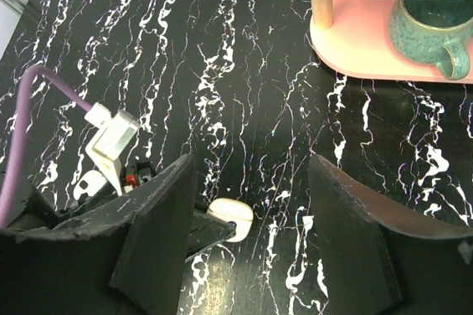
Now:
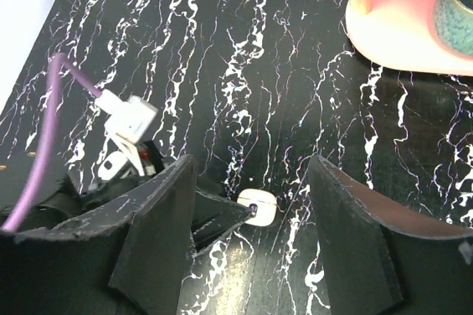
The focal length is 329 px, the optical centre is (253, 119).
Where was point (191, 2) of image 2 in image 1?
[161, 20]
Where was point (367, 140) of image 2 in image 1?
[336, 145]
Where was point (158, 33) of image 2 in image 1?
[129, 50]
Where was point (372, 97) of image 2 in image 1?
[339, 105]
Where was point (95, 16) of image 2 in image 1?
[63, 35]
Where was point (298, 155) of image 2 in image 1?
[272, 163]
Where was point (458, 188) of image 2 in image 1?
[420, 184]
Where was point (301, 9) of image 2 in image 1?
[268, 24]
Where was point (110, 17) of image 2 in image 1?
[79, 36]
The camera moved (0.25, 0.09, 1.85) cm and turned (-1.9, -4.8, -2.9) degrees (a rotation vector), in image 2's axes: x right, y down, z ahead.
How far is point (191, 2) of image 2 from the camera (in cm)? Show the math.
In image 1: (161, 20)
Lens distortion: small
With the camera's turn undone = (161, 20) rotated by (1.9, 4.8, 2.9) degrees = (195, 6)
Parallax in x = 195 - 191 = 4 px, too small to triangulate
Depth ≈ 62.9 cm
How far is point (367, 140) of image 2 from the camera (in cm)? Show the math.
In image 1: (336, 145)
Lens distortion: small
With the camera's turn undone = (336, 145) rotated by (1.9, 4.8, 2.9) degrees = (365, 140)
Parallax in x = 365 - 367 = -2 px, too small to triangulate
Depth ≈ 44.1 cm
